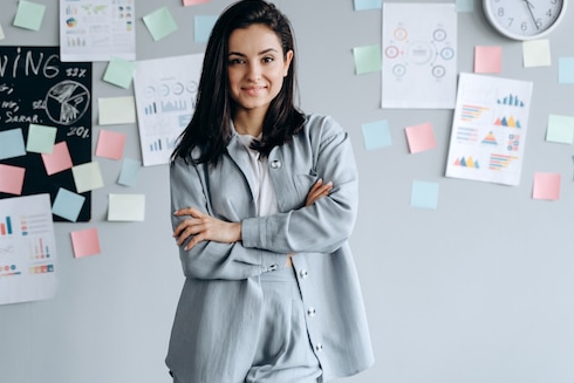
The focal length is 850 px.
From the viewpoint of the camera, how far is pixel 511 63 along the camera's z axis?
9.30 feet

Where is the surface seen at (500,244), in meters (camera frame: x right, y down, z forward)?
(0.71, 0.17, 2.86)

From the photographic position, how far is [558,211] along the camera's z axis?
9.39 feet

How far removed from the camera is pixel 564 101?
285 centimetres

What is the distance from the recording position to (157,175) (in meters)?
2.80

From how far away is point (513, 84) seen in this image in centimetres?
284

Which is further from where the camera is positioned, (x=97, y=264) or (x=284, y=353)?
(x=97, y=264)

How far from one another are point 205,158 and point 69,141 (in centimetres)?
106

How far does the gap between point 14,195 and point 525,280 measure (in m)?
1.71

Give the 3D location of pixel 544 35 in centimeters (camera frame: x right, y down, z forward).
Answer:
(84, -51, 282)

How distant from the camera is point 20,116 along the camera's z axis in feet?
9.16

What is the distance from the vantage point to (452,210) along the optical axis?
2848mm

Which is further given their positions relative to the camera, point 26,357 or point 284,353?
point 26,357

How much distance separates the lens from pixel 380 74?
9.24 feet

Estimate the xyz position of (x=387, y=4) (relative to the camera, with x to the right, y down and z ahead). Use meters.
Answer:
(0.33, -0.61, 2.80)

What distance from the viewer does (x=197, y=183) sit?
74.4 inches

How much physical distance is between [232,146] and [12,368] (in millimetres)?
1393

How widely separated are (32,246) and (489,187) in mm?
1520

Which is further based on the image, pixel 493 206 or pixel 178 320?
pixel 493 206

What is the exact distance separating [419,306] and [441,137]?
0.56 metres

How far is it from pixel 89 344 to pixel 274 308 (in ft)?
4.01
